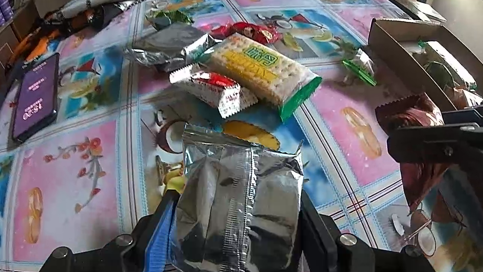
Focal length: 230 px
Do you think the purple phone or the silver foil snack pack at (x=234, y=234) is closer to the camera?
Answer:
silver foil snack pack
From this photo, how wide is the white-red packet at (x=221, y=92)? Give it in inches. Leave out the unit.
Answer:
1.1
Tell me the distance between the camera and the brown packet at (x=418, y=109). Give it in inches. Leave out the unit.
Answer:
4.1
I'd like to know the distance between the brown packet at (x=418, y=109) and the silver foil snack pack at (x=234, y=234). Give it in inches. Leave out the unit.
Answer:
4.8
